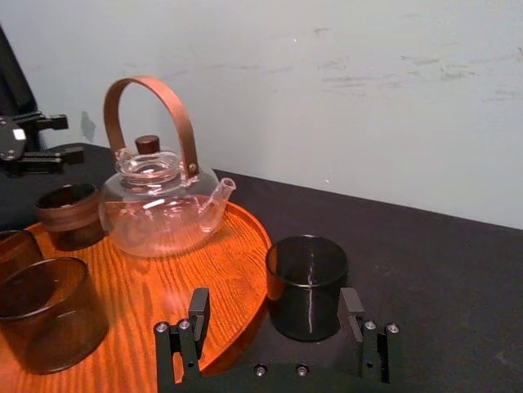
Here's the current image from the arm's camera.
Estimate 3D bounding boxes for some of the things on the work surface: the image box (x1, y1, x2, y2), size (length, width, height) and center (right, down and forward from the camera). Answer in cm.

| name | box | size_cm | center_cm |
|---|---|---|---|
| black glass cup | [266, 235, 348, 341] | [6.3, 6.2, 5.7] | [3.6, 7.4, 26.2] |

